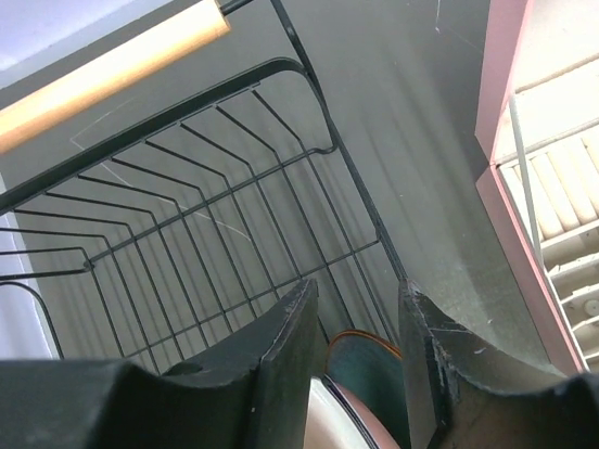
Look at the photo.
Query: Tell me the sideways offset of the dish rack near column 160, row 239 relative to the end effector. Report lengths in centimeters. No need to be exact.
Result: left 19 centimeters
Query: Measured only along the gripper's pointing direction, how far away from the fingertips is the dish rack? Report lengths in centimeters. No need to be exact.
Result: approx. 18 centimeters
